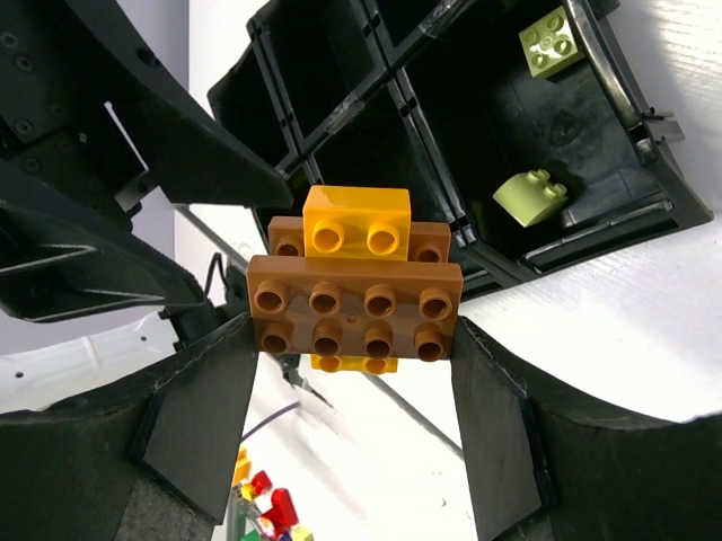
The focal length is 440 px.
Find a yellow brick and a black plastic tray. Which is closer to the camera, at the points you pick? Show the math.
Yellow brick: at (350, 222), depth ≈ 12.8 cm
Black plastic tray: at (434, 112), depth ≈ 30.5 cm
Comparison: 12.8 < 30.5
Closer: yellow brick
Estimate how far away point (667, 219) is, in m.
0.247
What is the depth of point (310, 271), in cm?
12.8
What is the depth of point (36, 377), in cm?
45.0
